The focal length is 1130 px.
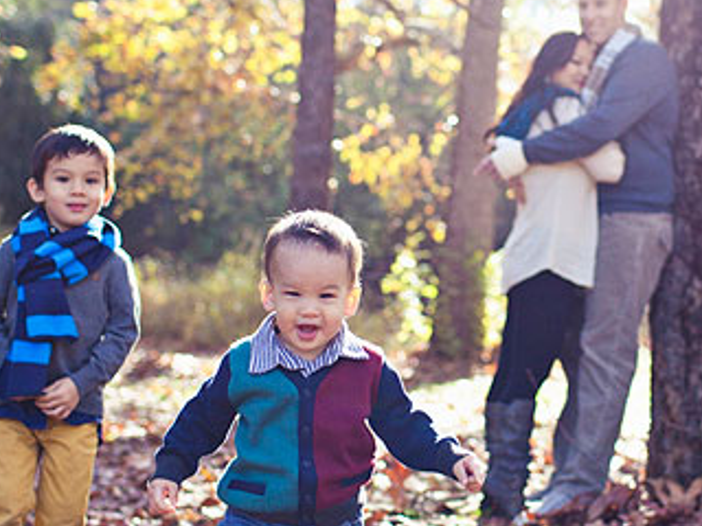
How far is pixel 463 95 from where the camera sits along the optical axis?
13074 millimetres

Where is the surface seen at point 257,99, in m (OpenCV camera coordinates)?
(-1.28, -2.28, 15.91)

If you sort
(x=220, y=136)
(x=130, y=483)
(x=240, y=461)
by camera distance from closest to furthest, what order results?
1. (x=240, y=461)
2. (x=130, y=483)
3. (x=220, y=136)

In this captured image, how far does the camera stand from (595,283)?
4.62 metres

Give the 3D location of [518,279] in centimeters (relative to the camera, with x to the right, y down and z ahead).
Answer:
(68, 7, 454)

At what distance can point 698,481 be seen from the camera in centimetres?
446

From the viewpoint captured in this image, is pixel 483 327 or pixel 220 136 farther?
pixel 220 136

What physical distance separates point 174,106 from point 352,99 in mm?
8214

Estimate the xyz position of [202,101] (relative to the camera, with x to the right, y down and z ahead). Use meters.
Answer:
(-2.04, -2.25, 16.00)

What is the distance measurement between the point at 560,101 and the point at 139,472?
10.7 feet

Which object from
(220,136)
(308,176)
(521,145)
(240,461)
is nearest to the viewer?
(240,461)

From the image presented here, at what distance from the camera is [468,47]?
13.1 m

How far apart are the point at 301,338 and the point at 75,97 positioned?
15468mm

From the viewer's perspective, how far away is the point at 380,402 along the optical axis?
285 cm

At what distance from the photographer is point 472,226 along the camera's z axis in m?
13.3

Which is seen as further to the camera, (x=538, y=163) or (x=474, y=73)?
(x=474, y=73)

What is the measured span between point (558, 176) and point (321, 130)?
698 cm

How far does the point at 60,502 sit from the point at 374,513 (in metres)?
1.86

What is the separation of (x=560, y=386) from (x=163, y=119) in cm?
778

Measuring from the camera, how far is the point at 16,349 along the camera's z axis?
3439mm

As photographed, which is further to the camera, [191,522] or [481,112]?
[481,112]

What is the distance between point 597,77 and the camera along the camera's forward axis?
15.2ft

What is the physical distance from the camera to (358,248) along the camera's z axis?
2.81 meters
